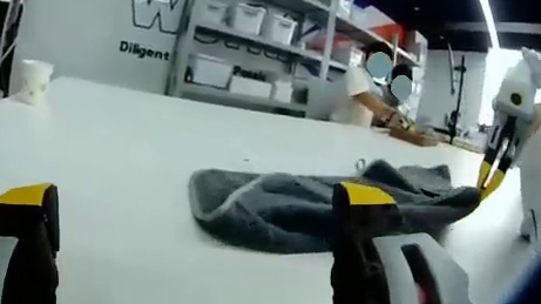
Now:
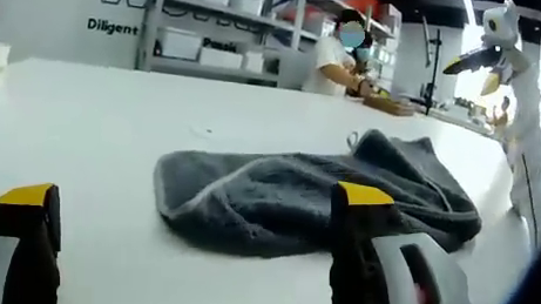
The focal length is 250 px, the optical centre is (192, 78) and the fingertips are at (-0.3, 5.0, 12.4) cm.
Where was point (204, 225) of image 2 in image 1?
[233, 226]
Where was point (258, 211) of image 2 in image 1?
[275, 214]
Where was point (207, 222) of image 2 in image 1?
[234, 223]
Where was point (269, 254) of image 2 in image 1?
[285, 251]
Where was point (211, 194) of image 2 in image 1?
[236, 200]
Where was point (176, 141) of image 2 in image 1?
[204, 162]
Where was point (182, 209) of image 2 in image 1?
[214, 213]
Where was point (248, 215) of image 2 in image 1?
[266, 217]
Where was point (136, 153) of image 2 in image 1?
[167, 170]
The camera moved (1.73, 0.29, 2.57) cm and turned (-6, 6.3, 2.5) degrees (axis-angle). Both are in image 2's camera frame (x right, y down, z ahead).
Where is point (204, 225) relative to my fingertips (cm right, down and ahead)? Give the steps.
Same point in image 1: (233, 226)
Lens distortion: too large to triangulate
Estimated depth: about 15.5 cm
Right of the camera: about 0.9 cm
Down from the camera: about 10.5 cm
From the fingertips = (right, down, depth) - fingertips = (0.9, 10.5, 15.5) - (-0.3, 5.0, 12.4) = (1.2, 5.5, 3.1) cm
Between the fingers? no
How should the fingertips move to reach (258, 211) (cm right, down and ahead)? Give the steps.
Same point in image 1: (275, 214)
Lens distortion: too large to triangulate
Estimated depth: about 16.6 cm
Right of the camera: about 5.0 cm
Down from the camera: about 10.2 cm
From the fingertips = (right, down, depth) - fingertips = (5.0, 10.2, 16.6) - (-0.3, 5.0, 12.4) = (5.3, 5.2, 4.2) cm
Between the fingers? no
